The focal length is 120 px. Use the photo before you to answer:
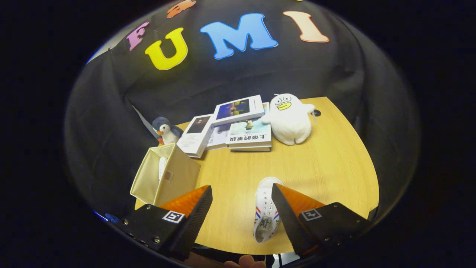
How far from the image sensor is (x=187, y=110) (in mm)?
854

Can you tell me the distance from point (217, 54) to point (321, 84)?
650mm

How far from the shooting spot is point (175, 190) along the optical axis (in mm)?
327

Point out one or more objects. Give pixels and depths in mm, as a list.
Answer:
- white plush duck (288,119): 366 mm
- penguin toy (166,131): 554 mm
- white shoe (265,211): 255 mm
- wooden table (327,167): 332 mm
- storage box (167,177): 312 mm

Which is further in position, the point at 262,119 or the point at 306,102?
the point at 306,102

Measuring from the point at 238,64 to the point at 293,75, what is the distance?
1.054ft

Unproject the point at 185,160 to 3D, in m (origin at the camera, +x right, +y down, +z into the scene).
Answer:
(-0.213, 0.092, 0.421)

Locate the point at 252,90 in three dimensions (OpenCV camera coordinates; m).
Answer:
(0.067, -0.341, 0.689)

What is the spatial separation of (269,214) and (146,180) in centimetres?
48.2

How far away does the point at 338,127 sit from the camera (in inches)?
16.94

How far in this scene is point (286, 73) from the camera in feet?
1.85

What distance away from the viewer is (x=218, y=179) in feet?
1.40

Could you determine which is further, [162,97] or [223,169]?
[162,97]

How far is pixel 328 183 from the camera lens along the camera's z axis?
292 millimetres

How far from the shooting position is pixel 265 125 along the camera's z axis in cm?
45.7

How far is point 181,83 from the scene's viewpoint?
2.204 feet

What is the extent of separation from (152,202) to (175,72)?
0.85 meters

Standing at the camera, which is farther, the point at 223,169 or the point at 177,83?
the point at 177,83
